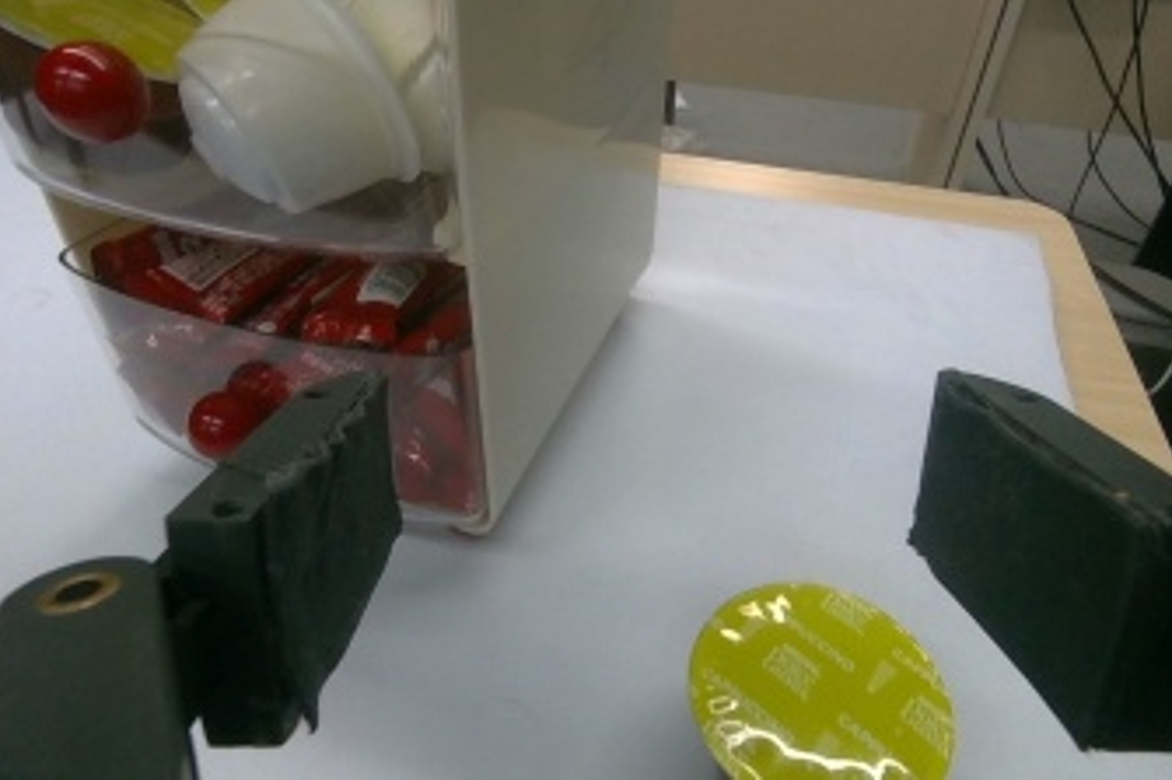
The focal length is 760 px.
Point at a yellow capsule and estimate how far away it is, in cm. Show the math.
Location: (820, 680)
Edges: (690, 682), (942, 682)
Size in the image = 942 - 690 = 252 px
True size: about 5.2 cm
Distance from the camera = focal length * true size / size in the image = 760 * 5.2 / 252 = 15.7 cm
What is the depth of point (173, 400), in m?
0.215
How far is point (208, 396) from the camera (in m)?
0.184
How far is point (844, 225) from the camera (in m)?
0.394
